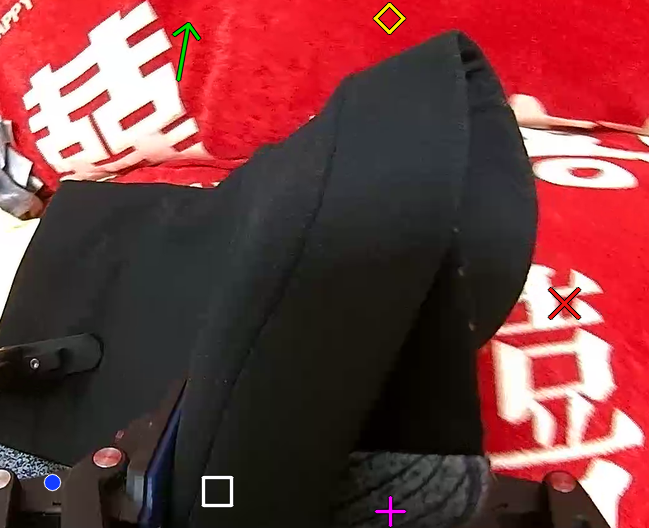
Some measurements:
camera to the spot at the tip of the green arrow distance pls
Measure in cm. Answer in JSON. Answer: {"result_cm": 43.7}
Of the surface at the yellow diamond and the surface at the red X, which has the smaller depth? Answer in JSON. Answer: {"result": "surface at the red X"}
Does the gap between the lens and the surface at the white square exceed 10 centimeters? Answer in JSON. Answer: {"result": false}
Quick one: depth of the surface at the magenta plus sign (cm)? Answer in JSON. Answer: {"result_cm": 6.4}
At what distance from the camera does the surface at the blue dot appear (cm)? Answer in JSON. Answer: {"result_cm": 6.3}
